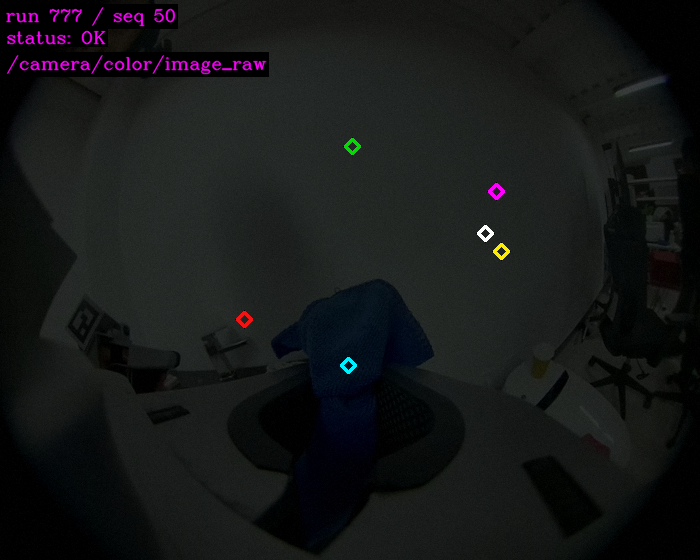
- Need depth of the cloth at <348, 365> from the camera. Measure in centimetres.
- 8.7 cm
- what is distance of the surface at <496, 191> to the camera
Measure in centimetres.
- 60.8 cm
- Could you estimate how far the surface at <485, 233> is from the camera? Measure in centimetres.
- 60.4 cm
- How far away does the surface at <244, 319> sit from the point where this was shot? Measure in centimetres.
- 50.0 cm
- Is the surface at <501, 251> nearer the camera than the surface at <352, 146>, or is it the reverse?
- the surface at <352, 146>
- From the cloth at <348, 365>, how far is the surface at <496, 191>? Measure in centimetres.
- 101.3 cm
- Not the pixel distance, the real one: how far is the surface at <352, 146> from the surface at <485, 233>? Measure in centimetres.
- 65.9 cm
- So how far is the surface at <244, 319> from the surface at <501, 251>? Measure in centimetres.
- 112.6 cm
